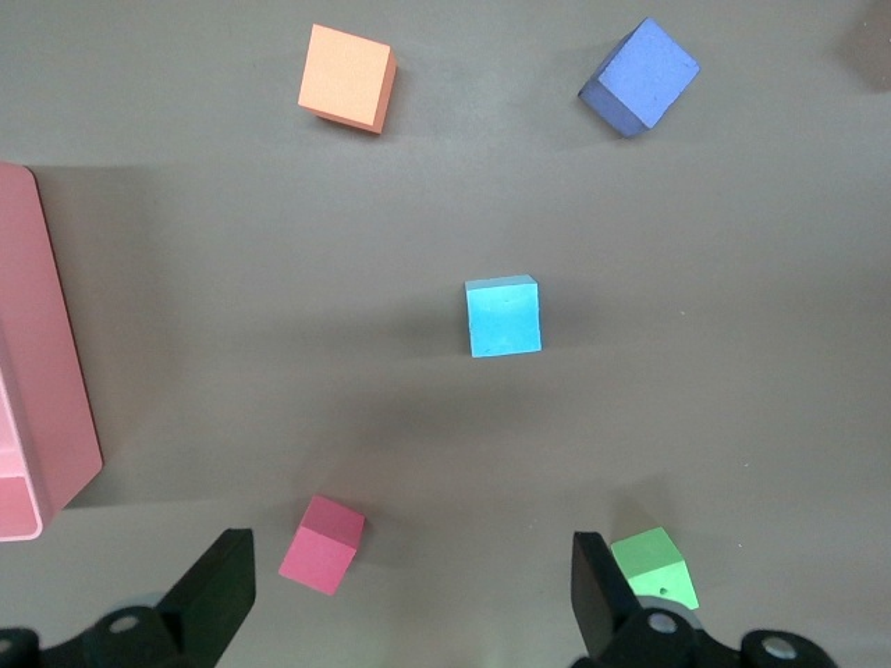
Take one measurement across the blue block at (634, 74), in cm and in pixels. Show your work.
Real size ≈ 6.2 cm
Edges: (610, 53), (670, 105)
Apparent size = √((670 - 610)² + (105 - 53)²) = 79 px
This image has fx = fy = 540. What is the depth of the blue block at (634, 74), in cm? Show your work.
Distance = focal length × real size / apparent size = 540 × 6.2 / 79 = 42.4 cm
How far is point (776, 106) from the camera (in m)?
0.483
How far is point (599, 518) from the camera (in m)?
0.582
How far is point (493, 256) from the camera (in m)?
0.510
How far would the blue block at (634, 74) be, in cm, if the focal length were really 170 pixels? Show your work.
Distance = focal length × real size / apparent size = 170 × 6.2 / 79 = 13.3 cm
